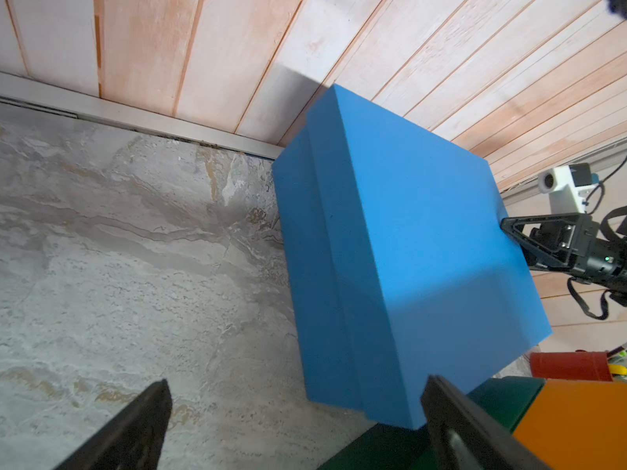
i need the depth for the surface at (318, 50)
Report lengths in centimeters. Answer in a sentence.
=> The surface at (318, 50) lies at roughly 25.8 centimeters from the camera.
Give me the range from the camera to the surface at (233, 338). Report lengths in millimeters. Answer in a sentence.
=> Along the camera's viewing axis, the surface at (233, 338) is 233 millimeters out.
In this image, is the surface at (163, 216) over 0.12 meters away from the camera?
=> yes
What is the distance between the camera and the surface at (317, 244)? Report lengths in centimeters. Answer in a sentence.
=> The estimated depth of the surface at (317, 244) from the camera is 25.0 centimeters.
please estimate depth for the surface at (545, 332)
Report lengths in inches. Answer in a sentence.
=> The depth of the surface at (545, 332) is 14.2 inches.
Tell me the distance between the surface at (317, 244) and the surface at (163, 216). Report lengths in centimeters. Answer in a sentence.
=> The vector from the surface at (317, 244) to the surface at (163, 216) has a length of 14.2 centimeters.
